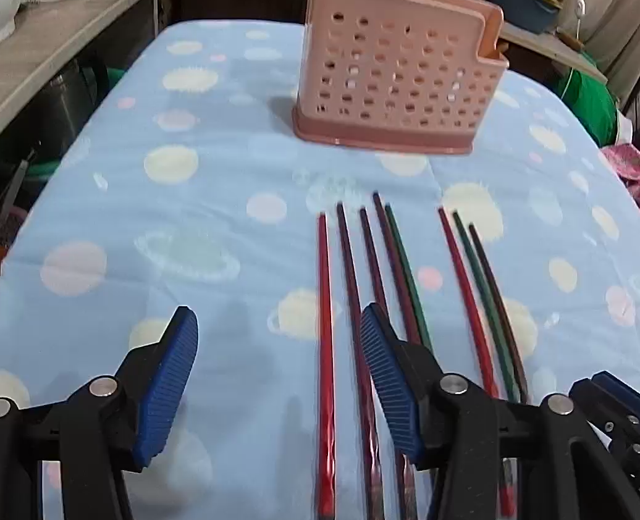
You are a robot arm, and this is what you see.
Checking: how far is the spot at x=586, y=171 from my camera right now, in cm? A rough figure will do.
That's 40 cm.
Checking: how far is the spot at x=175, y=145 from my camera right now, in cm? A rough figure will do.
That's 29 cm.
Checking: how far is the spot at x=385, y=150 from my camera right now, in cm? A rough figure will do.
That's 33 cm.
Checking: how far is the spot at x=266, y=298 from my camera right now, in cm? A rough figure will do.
That's 23 cm.
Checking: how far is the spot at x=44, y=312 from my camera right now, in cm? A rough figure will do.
That's 19 cm.
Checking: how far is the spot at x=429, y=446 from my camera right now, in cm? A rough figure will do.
That's 7 cm.
